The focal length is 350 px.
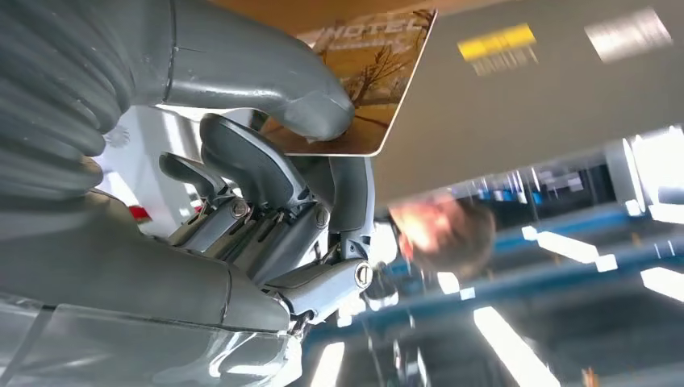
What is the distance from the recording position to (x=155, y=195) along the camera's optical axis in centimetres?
137.1

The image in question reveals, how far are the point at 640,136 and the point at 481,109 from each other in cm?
13.7

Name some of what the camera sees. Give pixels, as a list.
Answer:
- card (379, 72)

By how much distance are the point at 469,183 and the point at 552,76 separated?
13.5 centimetres

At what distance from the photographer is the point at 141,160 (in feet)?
4.50

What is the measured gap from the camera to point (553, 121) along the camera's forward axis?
0.32 metres

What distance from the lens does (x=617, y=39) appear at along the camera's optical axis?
33.1 cm

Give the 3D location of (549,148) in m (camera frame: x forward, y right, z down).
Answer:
(0.318, 0.192, -0.045)

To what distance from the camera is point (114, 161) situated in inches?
54.97

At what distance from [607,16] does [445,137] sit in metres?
0.20

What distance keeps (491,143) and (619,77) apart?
131mm

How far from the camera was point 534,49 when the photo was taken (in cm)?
34.6

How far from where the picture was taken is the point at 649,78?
316 mm

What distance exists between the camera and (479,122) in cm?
33.8

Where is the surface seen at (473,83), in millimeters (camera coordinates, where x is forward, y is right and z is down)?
(351, 134, -116)
